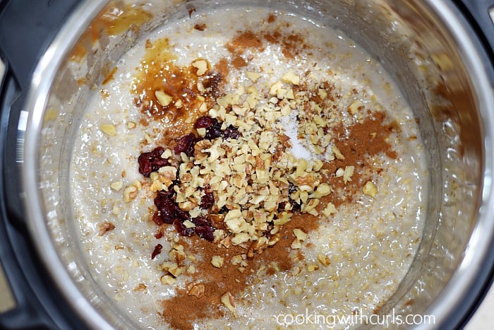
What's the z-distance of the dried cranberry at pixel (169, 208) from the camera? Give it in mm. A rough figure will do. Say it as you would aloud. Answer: Three hundred forty-seven millimetres.
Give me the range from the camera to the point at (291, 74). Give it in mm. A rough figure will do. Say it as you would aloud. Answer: Three hundred fifty-eight millimetres.
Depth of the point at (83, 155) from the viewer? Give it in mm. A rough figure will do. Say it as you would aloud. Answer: Three hundred fifty-seven millimetres.
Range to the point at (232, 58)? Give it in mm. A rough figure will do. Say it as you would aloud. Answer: Three hundred sixty-three millimetres.
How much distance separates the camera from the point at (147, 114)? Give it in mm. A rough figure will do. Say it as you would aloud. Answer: Three hundred fifty-six millimetres.
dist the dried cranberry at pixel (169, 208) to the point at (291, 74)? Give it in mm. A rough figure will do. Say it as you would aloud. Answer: Ninety-four millimetres.
